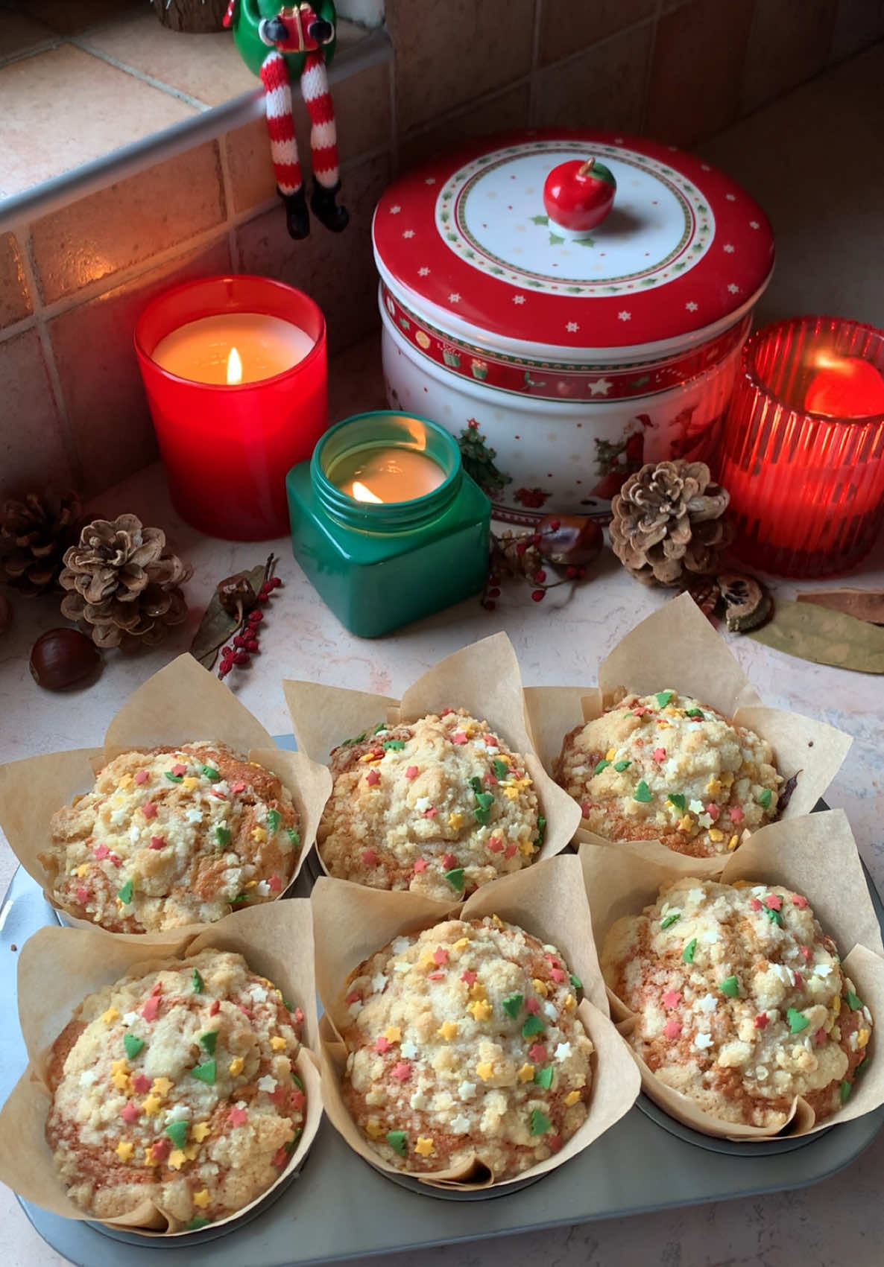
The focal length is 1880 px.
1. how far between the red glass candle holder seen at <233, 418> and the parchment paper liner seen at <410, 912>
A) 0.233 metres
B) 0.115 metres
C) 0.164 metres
A
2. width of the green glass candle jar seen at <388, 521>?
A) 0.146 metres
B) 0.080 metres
B
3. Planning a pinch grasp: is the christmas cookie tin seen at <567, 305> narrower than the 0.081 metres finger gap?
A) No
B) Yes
A
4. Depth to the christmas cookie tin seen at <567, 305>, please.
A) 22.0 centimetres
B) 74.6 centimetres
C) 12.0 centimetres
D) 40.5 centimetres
B
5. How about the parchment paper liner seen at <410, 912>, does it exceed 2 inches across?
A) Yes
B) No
A
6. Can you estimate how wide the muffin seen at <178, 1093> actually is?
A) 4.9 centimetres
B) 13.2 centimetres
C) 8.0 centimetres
C
